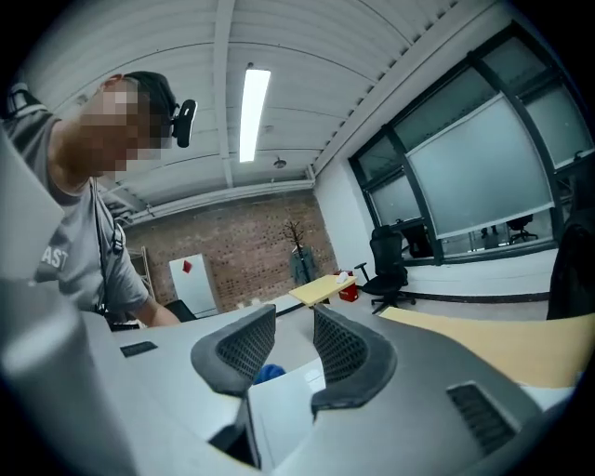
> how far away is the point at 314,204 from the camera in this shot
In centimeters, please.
Approx. 338.3 cm.
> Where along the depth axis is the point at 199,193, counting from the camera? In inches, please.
Approx. 104.3 in.
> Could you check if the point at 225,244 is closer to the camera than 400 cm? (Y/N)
Y.
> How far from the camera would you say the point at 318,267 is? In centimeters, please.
Approx. 299.2 cm.
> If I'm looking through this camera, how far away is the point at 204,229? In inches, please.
Approx. 98.3 in.
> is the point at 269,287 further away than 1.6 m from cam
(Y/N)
Y.
